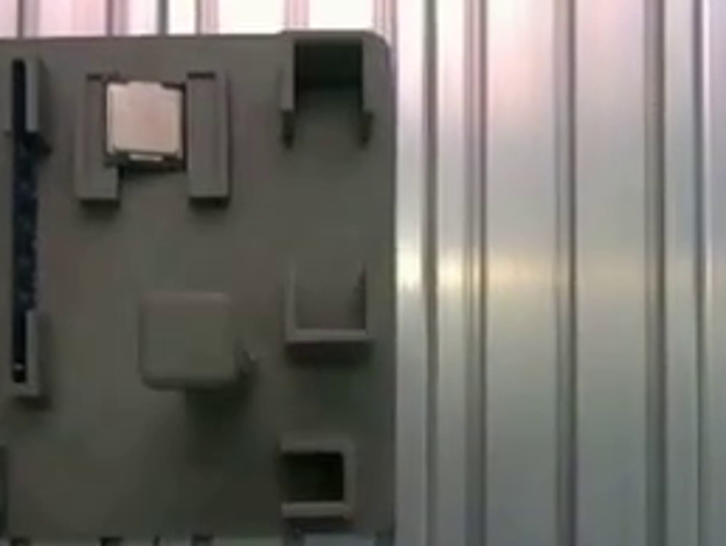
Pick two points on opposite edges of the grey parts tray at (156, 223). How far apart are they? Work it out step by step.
Physical span ~ 21.6 cm
Edge pixels: (153, 37), (153, 533)
Apparent span = 533 - 37 = 496 px
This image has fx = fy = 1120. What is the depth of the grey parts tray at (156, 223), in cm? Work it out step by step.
Depth = focal length * physical span / apparent span = 1120 * 21.6 / 496 = 48.8 cm
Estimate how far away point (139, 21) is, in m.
0.497
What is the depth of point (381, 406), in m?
0.488
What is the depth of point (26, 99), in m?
0.467
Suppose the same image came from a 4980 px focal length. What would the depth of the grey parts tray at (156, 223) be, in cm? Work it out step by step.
Depth = focal length * physical span / apparent span = 4980 * 21.6 / 496 = 216.9 cm
